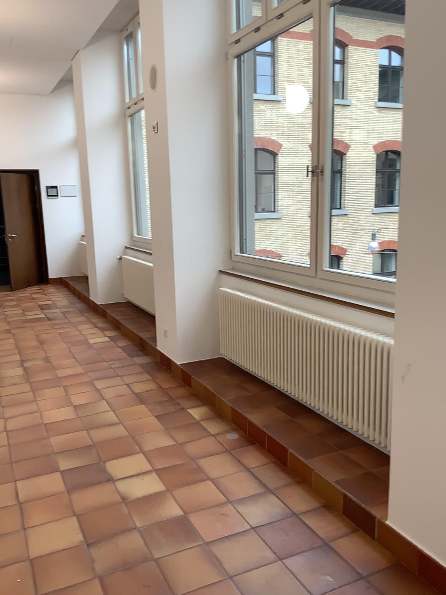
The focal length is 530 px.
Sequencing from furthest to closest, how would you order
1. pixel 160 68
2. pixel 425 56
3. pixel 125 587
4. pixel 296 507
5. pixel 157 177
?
pixel 157 177, pixel 160 68, pixel 296 507, pixel 125 587, pixel 425 56

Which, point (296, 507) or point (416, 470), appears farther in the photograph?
point (296, 507)

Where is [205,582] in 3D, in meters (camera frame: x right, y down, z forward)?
(-0.07, 1.17, 2.17)

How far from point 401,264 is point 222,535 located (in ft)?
4.86

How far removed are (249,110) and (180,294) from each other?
175 cm

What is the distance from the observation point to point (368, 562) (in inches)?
89.4

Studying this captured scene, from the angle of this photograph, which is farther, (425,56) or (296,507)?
(296,507)

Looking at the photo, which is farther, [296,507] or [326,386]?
[326,386]

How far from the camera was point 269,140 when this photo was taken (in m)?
4.74

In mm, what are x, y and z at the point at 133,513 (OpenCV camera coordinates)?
(-452, 1084, 2658)

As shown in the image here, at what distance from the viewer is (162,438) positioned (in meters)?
3.50

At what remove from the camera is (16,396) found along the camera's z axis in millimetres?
4292

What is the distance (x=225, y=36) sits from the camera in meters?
4.35

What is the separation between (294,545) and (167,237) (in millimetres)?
2994

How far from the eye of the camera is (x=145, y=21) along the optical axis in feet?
14.7

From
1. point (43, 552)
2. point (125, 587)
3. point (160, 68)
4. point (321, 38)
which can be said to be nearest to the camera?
point (125, 587)

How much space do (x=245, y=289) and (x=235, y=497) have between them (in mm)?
1871

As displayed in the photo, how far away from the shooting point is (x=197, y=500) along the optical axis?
277 cm

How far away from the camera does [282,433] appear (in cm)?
328

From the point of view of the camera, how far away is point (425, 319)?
2.05 metres

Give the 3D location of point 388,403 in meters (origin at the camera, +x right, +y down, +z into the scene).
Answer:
(0.81, 0.51, 2.56)

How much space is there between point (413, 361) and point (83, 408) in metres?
2.69

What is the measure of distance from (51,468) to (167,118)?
9.59 feet
